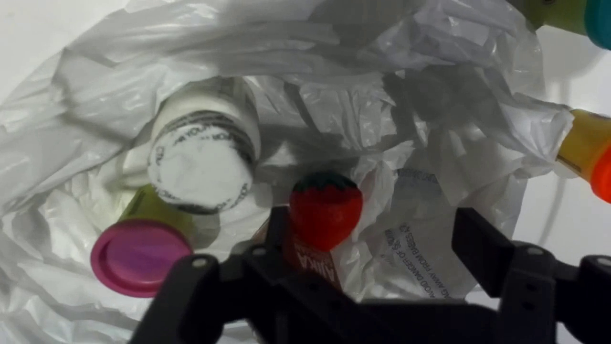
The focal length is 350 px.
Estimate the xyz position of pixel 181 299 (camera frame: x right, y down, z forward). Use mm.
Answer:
(-33, 33, 93)

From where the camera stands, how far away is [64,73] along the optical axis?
0.155 m

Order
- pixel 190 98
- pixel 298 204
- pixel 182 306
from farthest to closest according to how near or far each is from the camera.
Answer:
pixel 298 204 > pixel 190 98 > pixel 182 306

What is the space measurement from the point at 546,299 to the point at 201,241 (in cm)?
18.5

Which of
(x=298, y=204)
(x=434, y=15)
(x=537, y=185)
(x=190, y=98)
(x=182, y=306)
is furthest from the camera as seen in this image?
(x=537, y=185)

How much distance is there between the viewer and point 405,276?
23.5 cm

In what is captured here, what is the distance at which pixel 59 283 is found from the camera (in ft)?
0.768

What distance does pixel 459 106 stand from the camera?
0.181 m

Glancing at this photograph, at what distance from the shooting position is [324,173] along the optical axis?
0.724ft

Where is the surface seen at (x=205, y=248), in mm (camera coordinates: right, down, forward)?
(-64, 47, 223)

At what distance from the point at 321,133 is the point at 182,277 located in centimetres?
13.1

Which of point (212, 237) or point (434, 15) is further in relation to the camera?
point (212, 237)

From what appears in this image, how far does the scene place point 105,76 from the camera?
151 mm

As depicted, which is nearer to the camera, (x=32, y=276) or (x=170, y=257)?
(x=170, y=257)

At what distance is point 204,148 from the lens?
0.129 m

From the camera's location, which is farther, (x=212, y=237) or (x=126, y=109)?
(x=212, y=237)

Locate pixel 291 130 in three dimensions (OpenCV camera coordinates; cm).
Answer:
(-0.9, -2.7, 21.4)

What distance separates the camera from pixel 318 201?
8.28 inches

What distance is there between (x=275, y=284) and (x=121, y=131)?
0.110m

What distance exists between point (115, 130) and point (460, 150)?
176mm

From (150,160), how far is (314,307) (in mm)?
83

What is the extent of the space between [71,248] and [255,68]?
178 millimetres

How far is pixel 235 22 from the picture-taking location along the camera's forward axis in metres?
0.163
